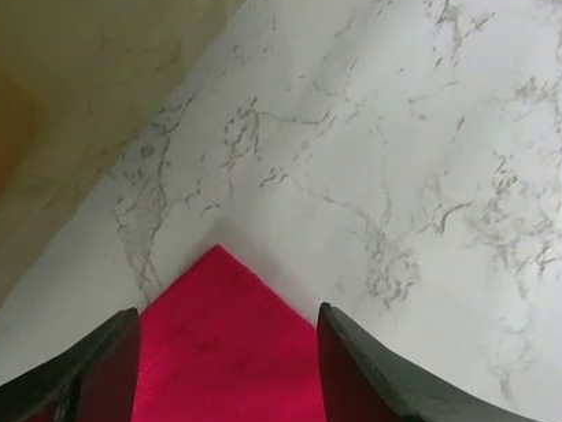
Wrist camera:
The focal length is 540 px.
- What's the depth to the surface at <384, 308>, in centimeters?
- About 17.9 cm
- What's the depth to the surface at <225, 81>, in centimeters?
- About 18.1 cm
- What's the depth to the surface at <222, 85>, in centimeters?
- About 18.0 cm
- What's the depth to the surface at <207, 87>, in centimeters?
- About 18.0 cm
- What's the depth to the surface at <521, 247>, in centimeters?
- About 18.5 cm
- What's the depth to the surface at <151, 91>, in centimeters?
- About 17.6 cm
